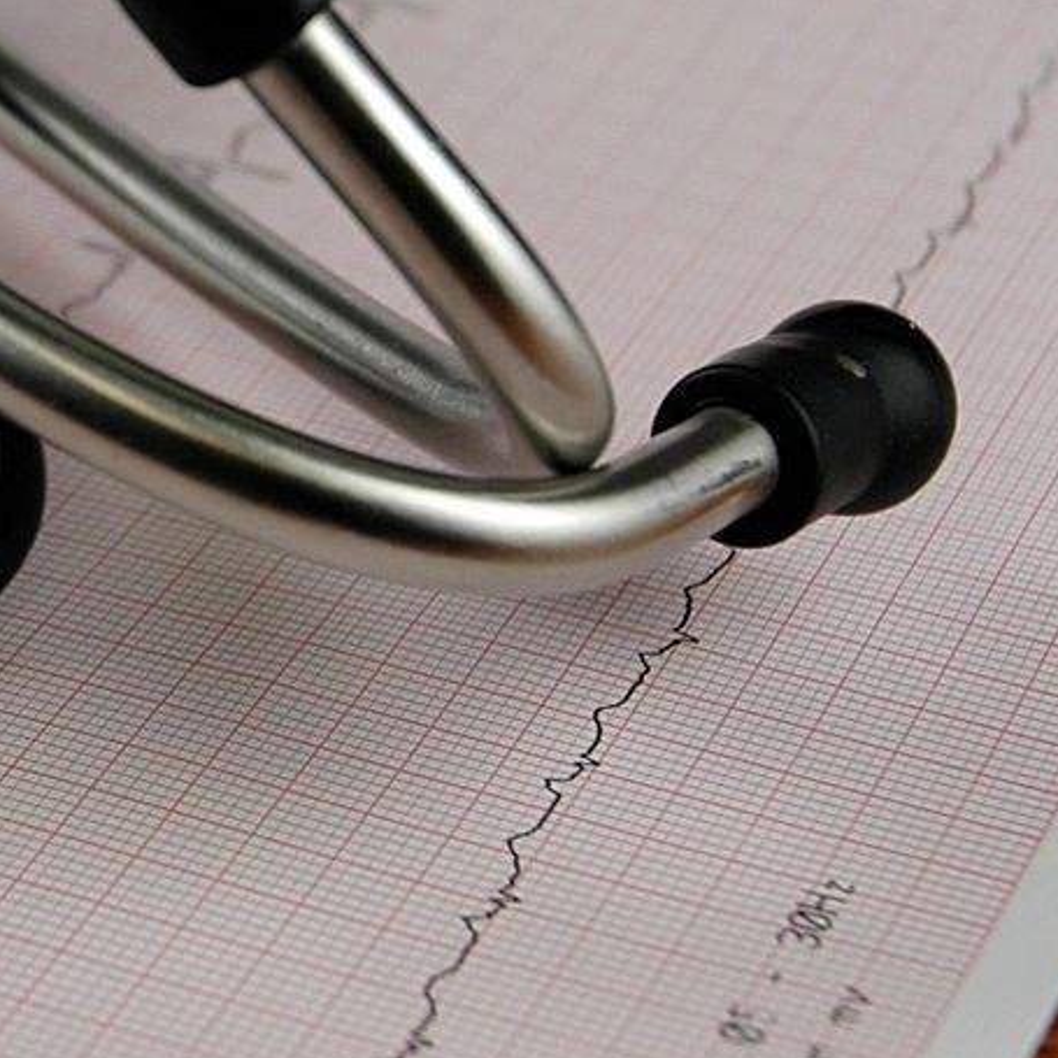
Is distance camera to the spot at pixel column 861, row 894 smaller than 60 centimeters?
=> Yep.
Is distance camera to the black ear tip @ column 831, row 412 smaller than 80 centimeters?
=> Yep.
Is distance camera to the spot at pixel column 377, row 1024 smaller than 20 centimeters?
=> Nope.
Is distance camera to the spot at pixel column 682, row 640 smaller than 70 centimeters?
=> Yep.
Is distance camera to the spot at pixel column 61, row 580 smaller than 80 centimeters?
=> Yep.
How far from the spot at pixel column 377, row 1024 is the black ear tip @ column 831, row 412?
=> Going straight from the black ear tip @ column 831, row 412 to the spot at pixel column 377, row 1024 covers 4.5 centimeters.
